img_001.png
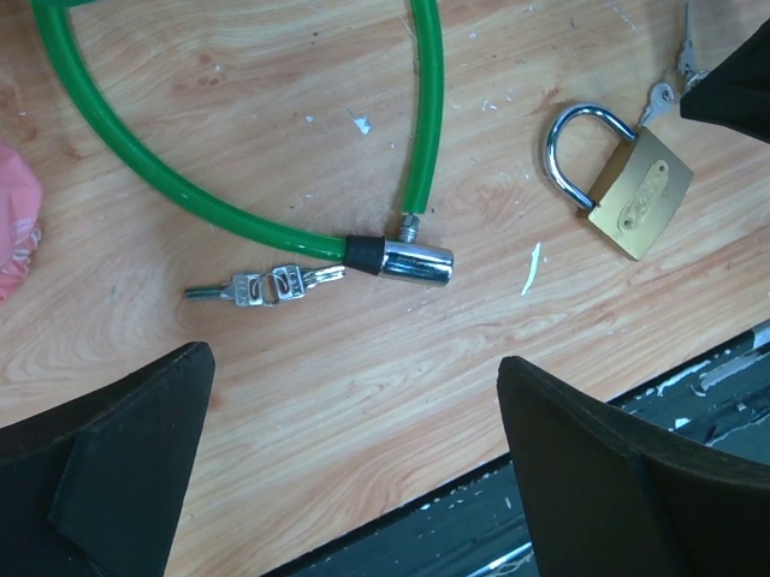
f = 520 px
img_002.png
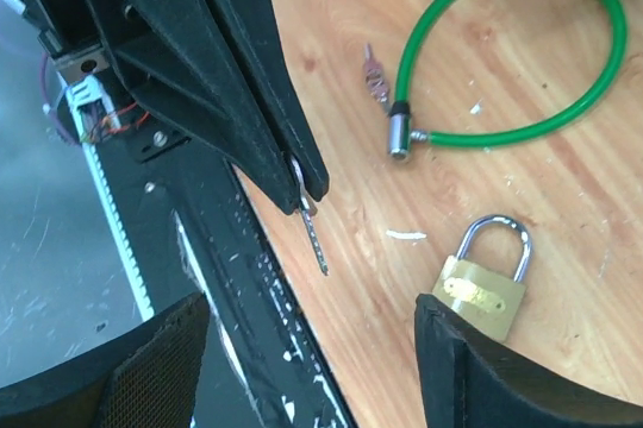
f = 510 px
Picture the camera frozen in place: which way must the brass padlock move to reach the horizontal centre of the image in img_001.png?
Left
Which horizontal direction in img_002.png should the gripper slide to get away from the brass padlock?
Left
